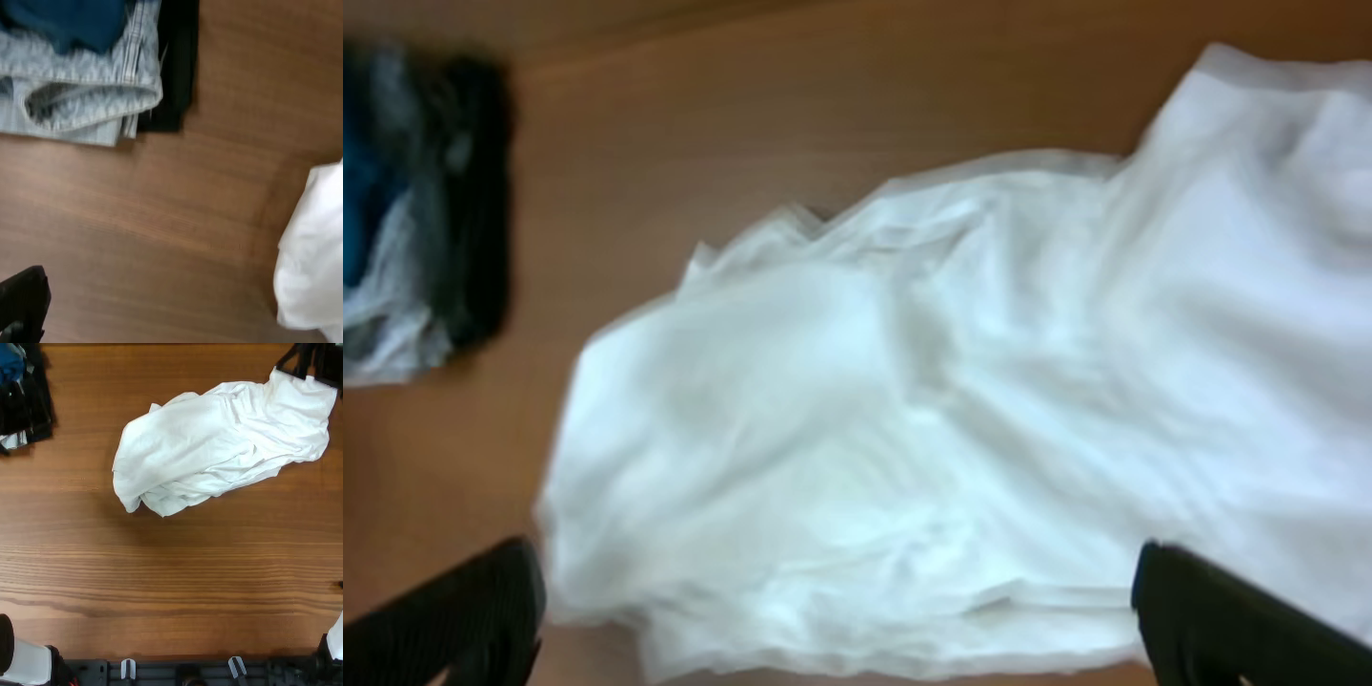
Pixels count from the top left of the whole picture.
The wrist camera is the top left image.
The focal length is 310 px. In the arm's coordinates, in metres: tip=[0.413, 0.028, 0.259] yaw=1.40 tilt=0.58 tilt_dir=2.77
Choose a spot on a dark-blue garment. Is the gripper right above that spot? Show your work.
Dark-blue garment: pixel (58, 14)
Spot straight below the gripper: (170, 227)
Error right in the image ≈ -0.104 m
Error up in the image ≈ 0.189 m
Image right, in the arm's axes = (cos(yaw), sin(yaw)) = (cos(1.40), sin(1.40)) = (0.170, 0.985)
Image up, in the arm's axes = (-sin(yaw), cos(yaw)) = (-0.985, 0.170)
Move = error right × image right + error up × image up = -0.104 × (0.170, 0.985) + 0.189 × (-0.985, 0.170) = (-0.204, -0.070) m
New position = tip + move = (0.413, 0.028) + (-0.204, -0.070) = (0.209, -0.042) m
Distance to move = √((-0.204)² + (-0.070)²) = 0.216 m
Lined up (within 0.02 m)? 0.216 ≥ 0.02, so no
